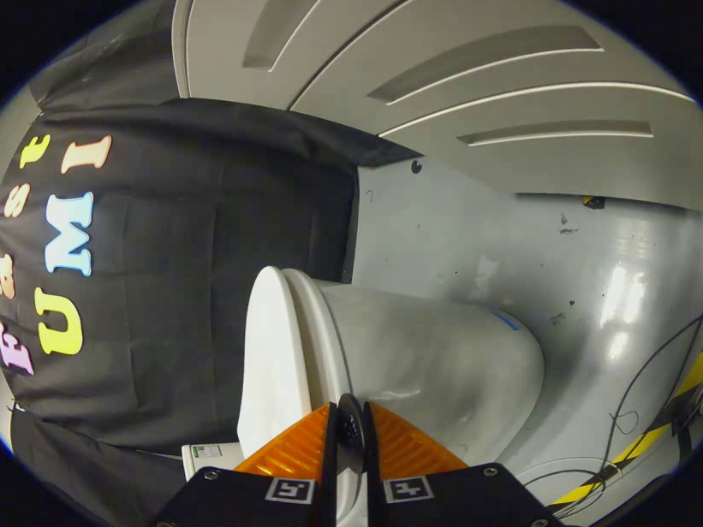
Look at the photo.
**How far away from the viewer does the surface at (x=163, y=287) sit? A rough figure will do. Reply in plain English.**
Close to 893 mm.

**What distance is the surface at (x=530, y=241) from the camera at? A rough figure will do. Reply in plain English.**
Around 453 mm.

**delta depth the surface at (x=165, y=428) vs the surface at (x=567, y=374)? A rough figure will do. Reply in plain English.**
Roughly 466 mm.

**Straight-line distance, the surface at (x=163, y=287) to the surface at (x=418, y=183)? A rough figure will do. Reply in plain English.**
976 mm

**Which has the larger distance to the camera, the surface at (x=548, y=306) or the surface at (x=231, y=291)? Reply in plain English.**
The surface at (x=231, y=291) is the farther one.

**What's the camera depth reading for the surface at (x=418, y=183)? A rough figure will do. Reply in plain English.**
769 mm.

